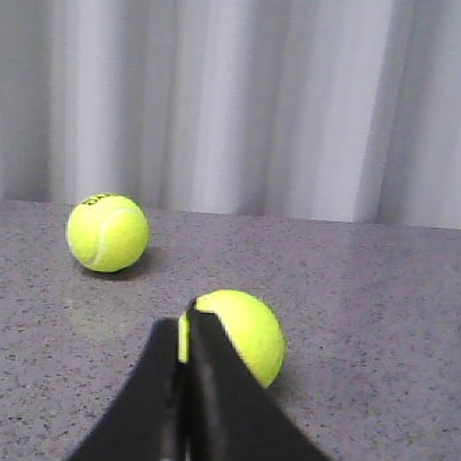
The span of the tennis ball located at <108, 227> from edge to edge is 0.067 m.
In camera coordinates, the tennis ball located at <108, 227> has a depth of 0.515 m.
